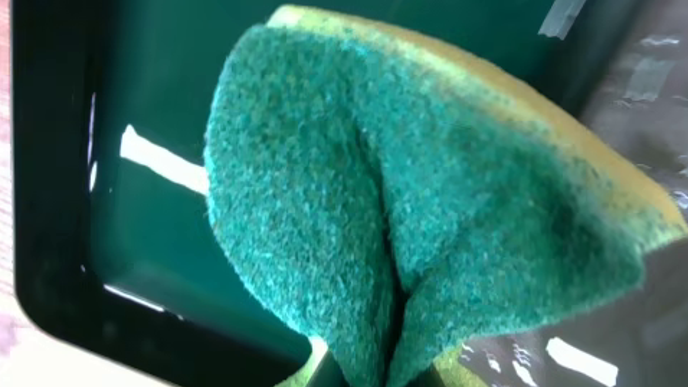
camera-to-spot at (416, 322) distance: 0.076 m
the spot at (503, 12) ↔ the spot at (439, 294) distance: 0.131 m
the spot at (105, 322) observed depth: 0.252 m
